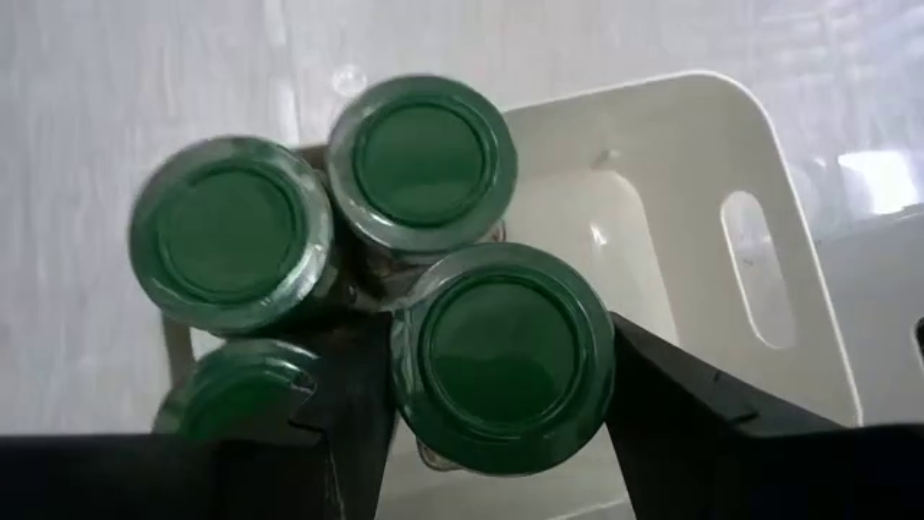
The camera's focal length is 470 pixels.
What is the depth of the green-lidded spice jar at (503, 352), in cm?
8.4
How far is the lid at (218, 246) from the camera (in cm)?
9.9
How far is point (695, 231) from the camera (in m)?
0.23
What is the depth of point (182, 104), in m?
0.21
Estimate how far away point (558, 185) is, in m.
0.22
